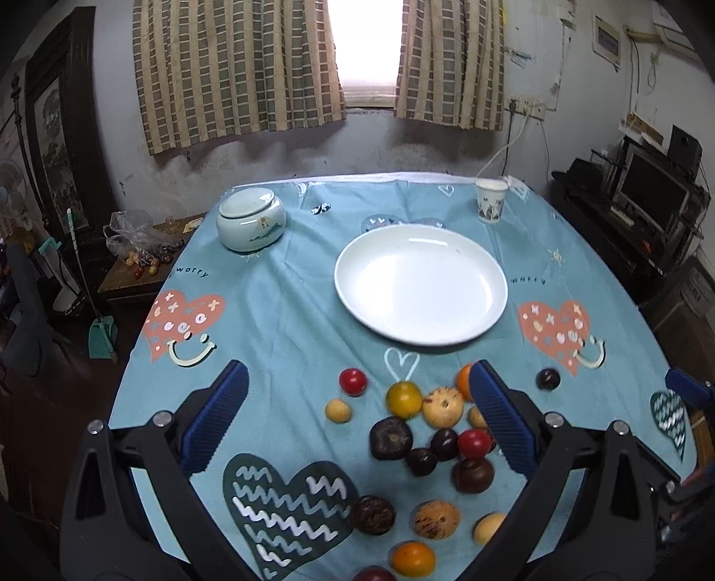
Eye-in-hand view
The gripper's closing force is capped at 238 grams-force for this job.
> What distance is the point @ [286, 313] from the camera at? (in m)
roughly 0.367 m
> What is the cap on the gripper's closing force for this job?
The closing force is capped at 238 grams-force.
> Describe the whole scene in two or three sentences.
A table with a blue cloth decorated with hearts holds an empty white plate, a lidded jar, a paper cup and a scattering of small round items in red, orange, tan and dark brown. Two dark gripper arms with blue pads reach in from the bottom of the view. Behind the table are patterned curtains at a bright window, with a computer monitor on the right and a broom and dustpan on the left.
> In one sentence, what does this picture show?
It shows a pair of robotic grippers over a blue-clothed table with fruit-like round items, an empty plate, a lidded jar and a cup.
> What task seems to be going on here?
The grippers seem to be about to pick up the small round items on the table, perhaps to put them on the plate.
